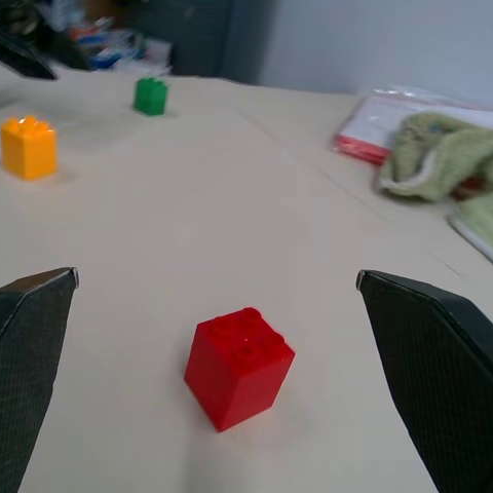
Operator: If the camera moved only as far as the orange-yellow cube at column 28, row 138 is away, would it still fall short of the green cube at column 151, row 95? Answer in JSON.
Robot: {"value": "yes"}
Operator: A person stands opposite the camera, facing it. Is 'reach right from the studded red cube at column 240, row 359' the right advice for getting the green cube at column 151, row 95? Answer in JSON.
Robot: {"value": "yes"}
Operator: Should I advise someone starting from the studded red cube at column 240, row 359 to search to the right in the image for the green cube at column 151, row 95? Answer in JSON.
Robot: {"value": "no"}
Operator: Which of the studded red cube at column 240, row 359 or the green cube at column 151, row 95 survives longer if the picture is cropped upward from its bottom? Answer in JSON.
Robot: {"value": "the green cube"}
